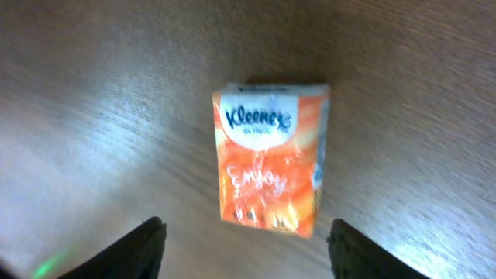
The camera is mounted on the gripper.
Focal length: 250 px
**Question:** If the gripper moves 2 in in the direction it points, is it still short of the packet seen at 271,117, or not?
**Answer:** No.

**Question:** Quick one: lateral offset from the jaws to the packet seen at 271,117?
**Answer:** 1.1 cm to the right.

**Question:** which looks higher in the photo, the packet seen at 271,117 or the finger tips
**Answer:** The packet seen at 271,117.

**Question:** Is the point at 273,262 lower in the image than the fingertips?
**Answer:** Yes.

